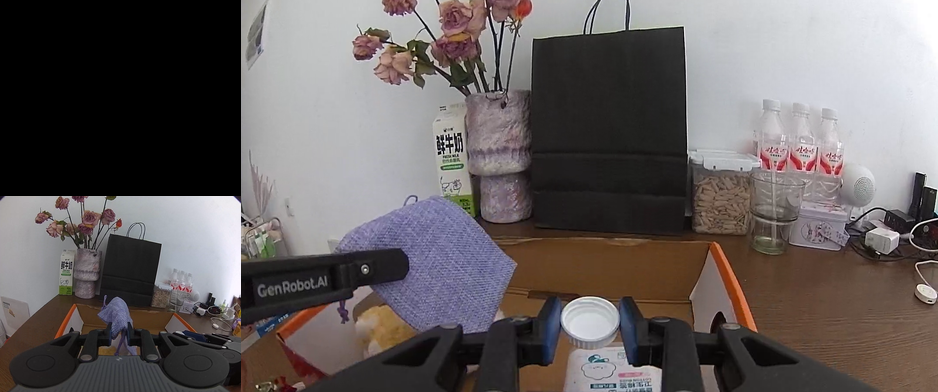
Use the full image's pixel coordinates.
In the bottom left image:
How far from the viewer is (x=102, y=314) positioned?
0.164 m

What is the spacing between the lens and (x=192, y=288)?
0.671 metres

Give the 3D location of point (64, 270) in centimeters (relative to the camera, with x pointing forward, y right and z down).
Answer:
(50.3, -27.3, -13.1)

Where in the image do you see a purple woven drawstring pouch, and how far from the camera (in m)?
[116, 315], 0.153 m

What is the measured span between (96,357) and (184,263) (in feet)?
2.447

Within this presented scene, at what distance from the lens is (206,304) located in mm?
709

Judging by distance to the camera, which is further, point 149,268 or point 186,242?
point 186,242

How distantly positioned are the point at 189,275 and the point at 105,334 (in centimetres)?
71.6

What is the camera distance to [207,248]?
22.93 inches

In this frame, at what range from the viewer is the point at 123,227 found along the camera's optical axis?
536mm

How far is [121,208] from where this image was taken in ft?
1.627

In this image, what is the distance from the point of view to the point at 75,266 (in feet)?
1.639

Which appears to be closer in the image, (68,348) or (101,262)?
(68,348)

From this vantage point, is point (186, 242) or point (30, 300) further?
point (30, 300)

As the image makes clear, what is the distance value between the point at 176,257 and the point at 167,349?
0.680 m

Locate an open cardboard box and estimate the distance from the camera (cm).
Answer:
(150, 315), 35.1 cm

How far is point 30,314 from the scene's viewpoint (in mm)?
678

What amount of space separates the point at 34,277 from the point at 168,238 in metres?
0.896

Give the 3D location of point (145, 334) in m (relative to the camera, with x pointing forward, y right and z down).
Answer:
(0.093, 0.023, 0.033)
